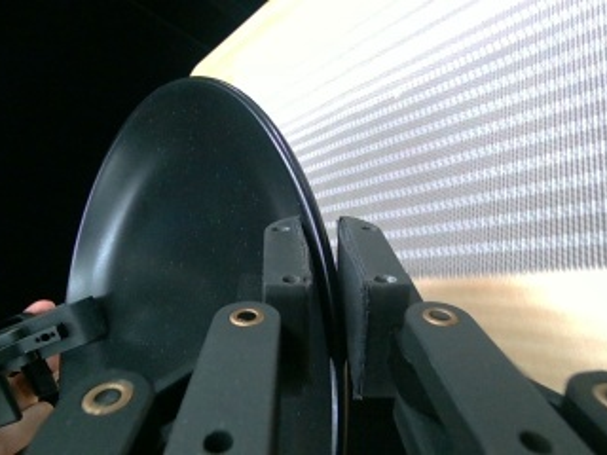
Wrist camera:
Question: 200 mm — is the point at (x=471, y=35) closer than that to the camera?
A) Yes
B) No
Answer: B)

Question: I want to know how far the point at (x=422, y=228) is from the camera.
A) 111 mm
B) 56 mm
C) 28 mm
D) 219 mm
Answer: D)

Question: What distance separates the point at (x=133, y=124) from the camera?
A) 101 mm
B) 200 mm
Answer: B)

Question: Are the camera and the point at (x=57, y=148) separated by more than 1500 mm?
A) Yes
B) No
Answer: B)

Question: Tell me: the point at (x=321, y=93) or the point at (x=12, y=218), which is nearer the camera?
A) the point at (x=12, y=218)
B) the point at (x=321, y=93)
Answer: B)

